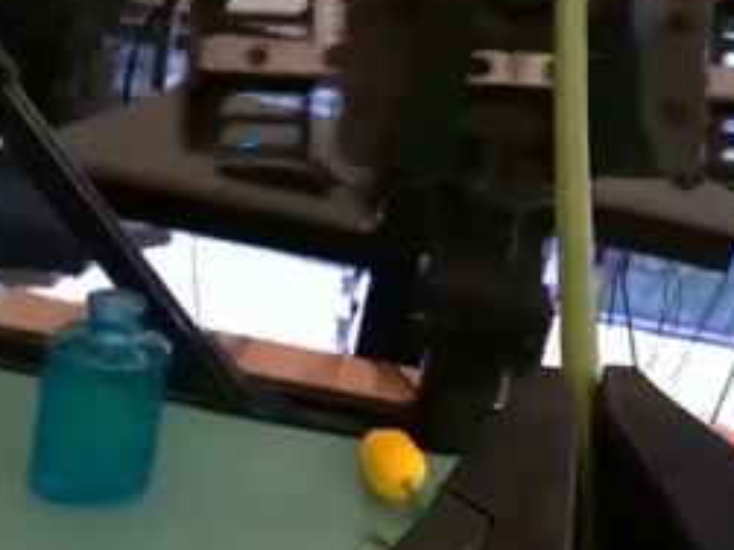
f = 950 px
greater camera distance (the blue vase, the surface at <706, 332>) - the surface at <706, 332>
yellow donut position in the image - not in the image
